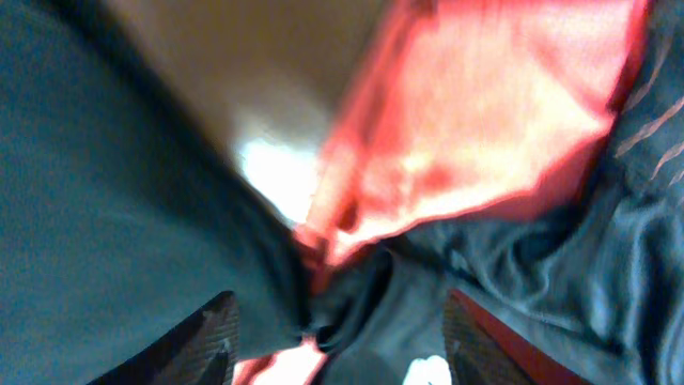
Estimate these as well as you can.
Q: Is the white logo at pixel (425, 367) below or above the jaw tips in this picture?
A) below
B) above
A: A
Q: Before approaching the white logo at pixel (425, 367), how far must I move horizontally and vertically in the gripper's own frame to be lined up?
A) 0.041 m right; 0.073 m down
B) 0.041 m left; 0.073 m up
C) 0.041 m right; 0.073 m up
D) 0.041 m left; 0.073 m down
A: A
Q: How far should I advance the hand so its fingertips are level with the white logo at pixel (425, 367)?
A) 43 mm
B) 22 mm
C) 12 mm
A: A
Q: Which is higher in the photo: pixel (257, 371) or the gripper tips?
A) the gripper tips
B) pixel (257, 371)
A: A
